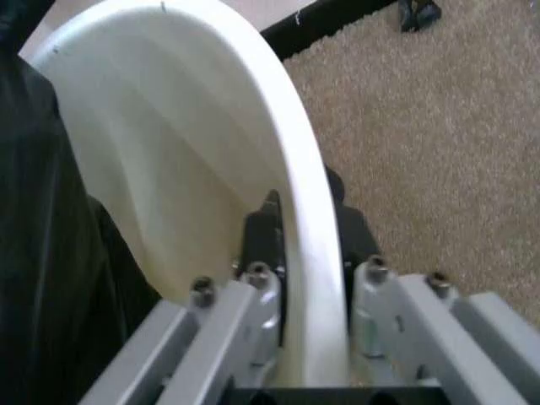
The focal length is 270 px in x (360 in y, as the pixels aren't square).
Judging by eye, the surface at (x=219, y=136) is 173 millimeters from the camera.
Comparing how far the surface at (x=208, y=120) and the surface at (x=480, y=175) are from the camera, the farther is the surface at (x=480, y=175).
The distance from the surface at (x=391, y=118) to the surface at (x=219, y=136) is 277 millimeters.
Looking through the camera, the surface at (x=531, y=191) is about 289 millimeters away.
